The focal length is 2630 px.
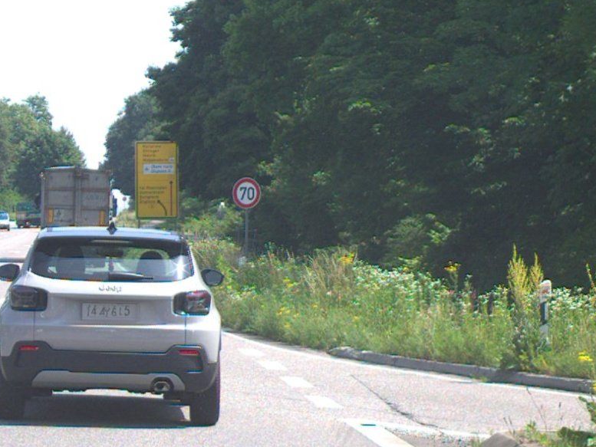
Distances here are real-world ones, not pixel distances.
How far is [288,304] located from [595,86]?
801 centimetres

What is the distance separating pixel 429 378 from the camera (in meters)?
29.6

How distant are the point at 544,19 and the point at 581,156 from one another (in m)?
7.60

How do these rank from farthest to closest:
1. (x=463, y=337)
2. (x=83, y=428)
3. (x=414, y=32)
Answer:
(x=414, y=32) > (x=463, y=337) > (x=83, y=428)

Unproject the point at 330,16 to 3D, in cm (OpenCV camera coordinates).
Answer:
(65, -422, 5413)

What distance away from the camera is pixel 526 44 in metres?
43.6

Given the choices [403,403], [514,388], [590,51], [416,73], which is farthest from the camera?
[416,73]

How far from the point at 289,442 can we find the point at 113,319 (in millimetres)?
1614

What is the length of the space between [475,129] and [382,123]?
8.53ft

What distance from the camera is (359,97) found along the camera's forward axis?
54225 mm

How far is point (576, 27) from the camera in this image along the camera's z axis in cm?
4544

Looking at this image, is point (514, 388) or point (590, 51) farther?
point (590, 51)

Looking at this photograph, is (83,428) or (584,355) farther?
(584,355)

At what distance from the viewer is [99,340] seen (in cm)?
1951

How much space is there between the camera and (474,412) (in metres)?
24.6

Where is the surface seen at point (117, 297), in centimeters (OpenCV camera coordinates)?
(-134, 55, 1954)

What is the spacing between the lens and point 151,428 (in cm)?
2074

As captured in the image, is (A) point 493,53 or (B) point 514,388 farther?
(A) point 493,53

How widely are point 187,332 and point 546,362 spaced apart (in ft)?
31.3

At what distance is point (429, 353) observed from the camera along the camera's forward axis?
31.1m

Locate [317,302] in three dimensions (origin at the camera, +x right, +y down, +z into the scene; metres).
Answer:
(0.27, 1.12, 37.39)

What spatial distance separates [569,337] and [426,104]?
19976mm

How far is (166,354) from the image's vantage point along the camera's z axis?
1957 cm
